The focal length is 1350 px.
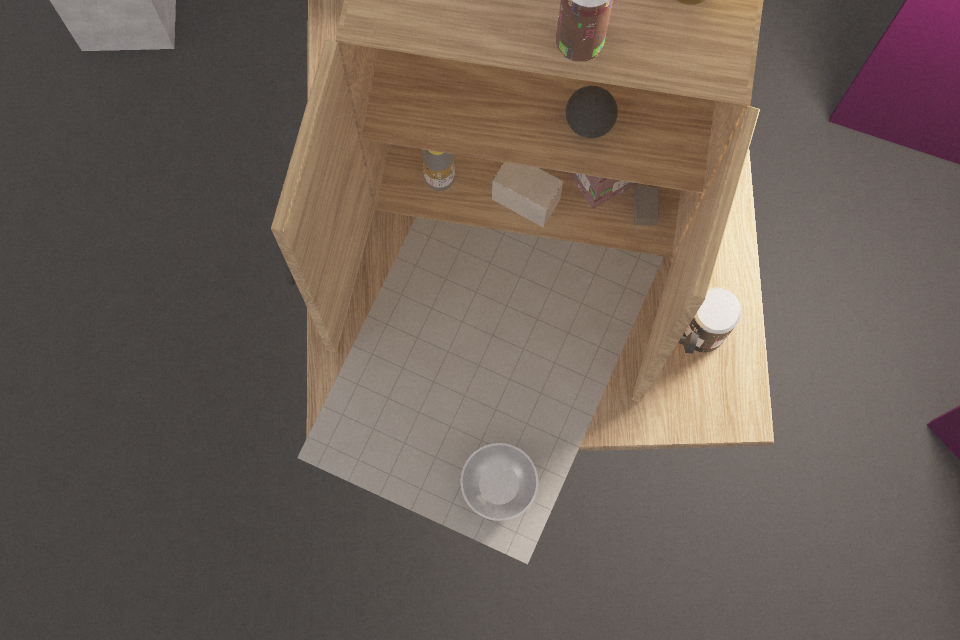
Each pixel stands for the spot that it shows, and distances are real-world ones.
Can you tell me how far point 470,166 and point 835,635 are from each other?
50.21 inches

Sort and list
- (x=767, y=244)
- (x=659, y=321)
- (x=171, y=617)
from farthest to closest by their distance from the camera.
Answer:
(x=767, y=244), (x=171, y=617), (x=659, y=321)

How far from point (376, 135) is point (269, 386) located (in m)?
1.137

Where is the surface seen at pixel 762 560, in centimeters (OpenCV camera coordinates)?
(56.4, 48.0, 269.3)

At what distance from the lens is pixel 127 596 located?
105.09 inches

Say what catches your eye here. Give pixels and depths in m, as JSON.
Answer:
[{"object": "ball", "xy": [591, 112], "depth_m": 1.687}, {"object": "can", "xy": [715, 319], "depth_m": 1.856}]

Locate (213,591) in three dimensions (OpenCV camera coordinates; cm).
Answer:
(-52.8, 53.8, 267.3)

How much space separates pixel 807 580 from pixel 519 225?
1.113 meters

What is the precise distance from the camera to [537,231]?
79.10 inches

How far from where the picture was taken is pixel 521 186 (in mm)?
1940

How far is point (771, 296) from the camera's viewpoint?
2.830 meters

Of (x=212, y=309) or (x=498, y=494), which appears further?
(x=212, y=309)

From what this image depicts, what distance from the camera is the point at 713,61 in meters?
1.470

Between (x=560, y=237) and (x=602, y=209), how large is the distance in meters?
0.077

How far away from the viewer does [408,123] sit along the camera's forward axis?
175.1 cm

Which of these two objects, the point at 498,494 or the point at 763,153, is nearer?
the point at 498,494

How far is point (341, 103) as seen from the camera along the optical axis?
5.166 feet

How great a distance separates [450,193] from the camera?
6.639 ft
